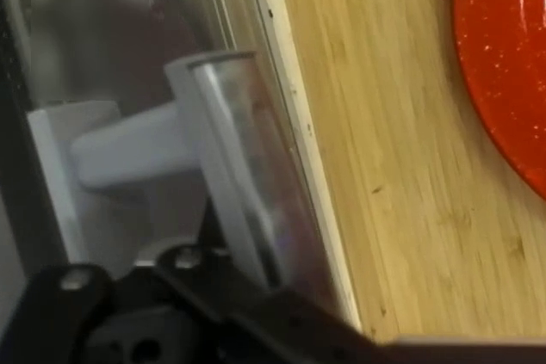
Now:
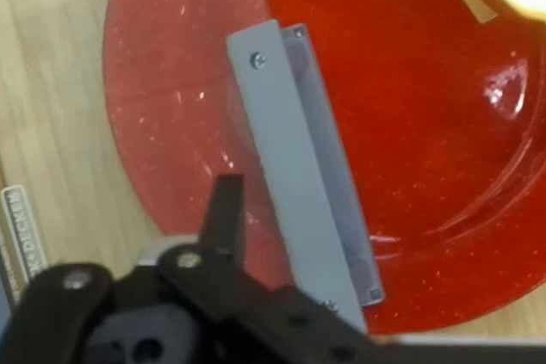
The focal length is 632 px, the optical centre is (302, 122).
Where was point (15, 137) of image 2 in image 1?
[338, 66]
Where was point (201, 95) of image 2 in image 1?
[544, 24]
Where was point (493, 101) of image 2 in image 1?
out of view
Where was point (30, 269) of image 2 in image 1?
[351, 190]
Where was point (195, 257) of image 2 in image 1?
on the gripper
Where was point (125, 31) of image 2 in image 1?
out of view
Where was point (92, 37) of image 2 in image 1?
out of view
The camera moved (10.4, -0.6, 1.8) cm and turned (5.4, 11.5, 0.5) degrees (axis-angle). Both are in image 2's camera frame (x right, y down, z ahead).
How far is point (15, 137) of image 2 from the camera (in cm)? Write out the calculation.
In image 1: (338, 66)
Lens distortion: small
With the camera's turn undone = (338, 66) rotated by (-5.4, -11.5, -0.5) degrees = (210, 126)
Parallax in x = 210 − 15 = 195 px
Pixels from centre = 210 − 302 = -92 px
Depth = (focal length × move right − pixels from centre × move ahead) / parallax = (632 × 10.4 − (-92) × 1.8) / 195 = (6572.8 − (-165.6)) / 195 = 6738.4 / 195 = 34.6 cm
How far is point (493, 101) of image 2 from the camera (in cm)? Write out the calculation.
In image 1: out of view, so can't triangulate
Estimated depth ≈ 30.3 cm
